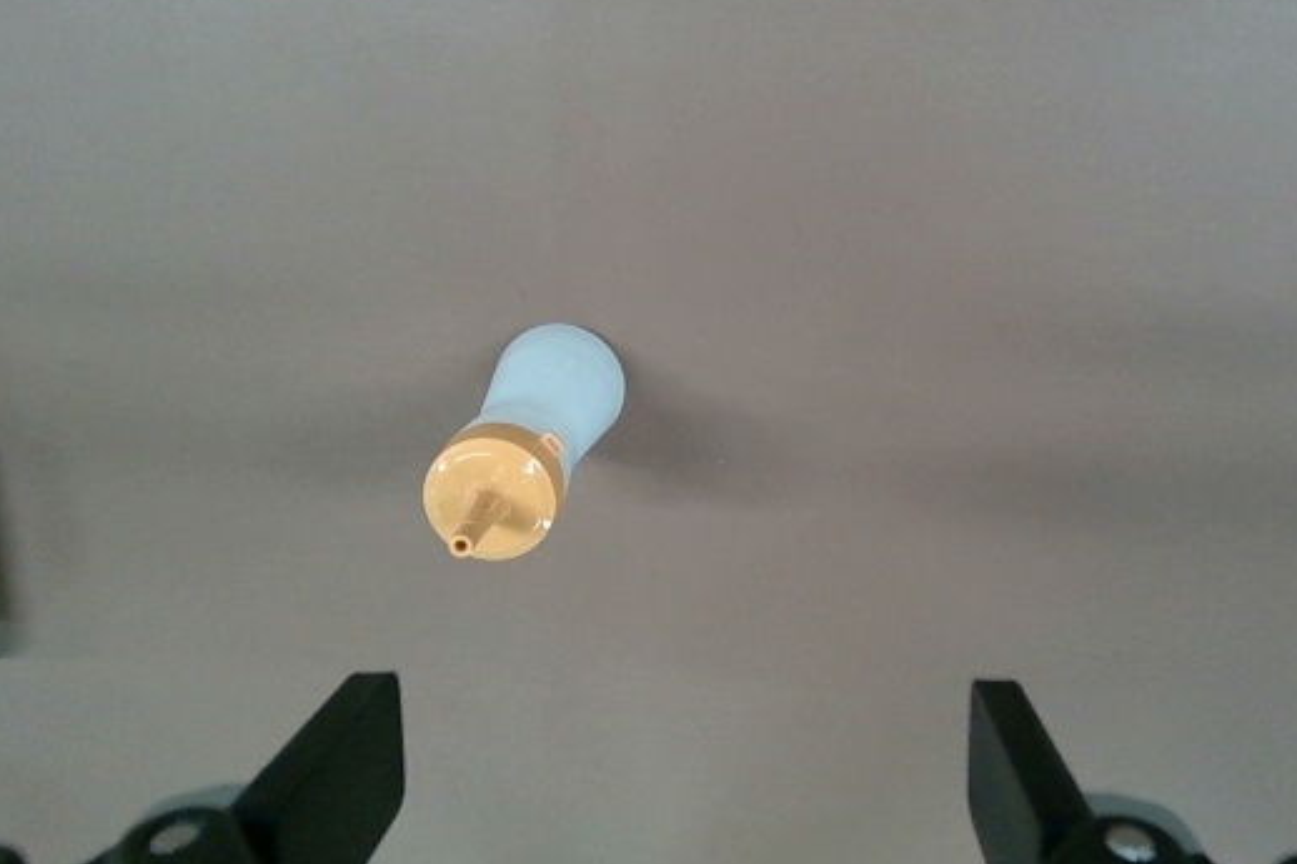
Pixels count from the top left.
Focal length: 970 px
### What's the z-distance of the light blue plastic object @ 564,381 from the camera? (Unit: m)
0.460

